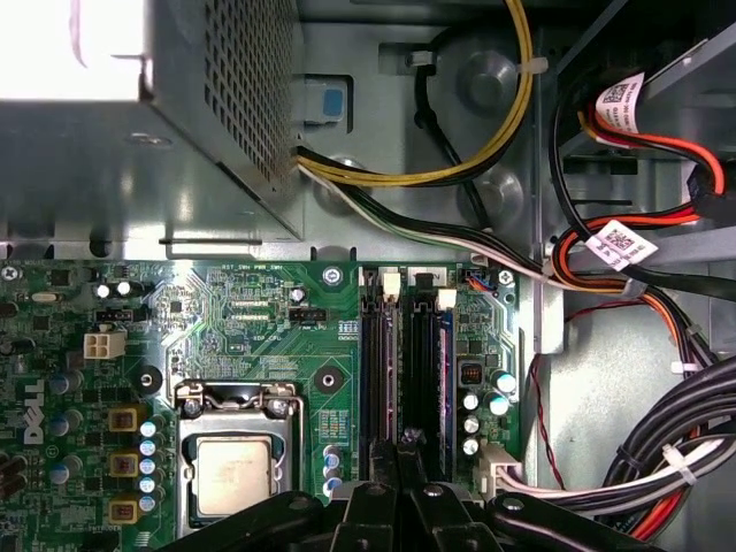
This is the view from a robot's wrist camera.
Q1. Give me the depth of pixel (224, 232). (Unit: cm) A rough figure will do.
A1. 17 cm

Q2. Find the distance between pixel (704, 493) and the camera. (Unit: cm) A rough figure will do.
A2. 21 cm

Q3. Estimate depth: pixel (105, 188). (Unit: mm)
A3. 95 mm

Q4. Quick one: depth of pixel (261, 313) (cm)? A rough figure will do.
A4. 19 cm

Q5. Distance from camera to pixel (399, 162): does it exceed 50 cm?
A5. no

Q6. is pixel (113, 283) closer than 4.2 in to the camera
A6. no

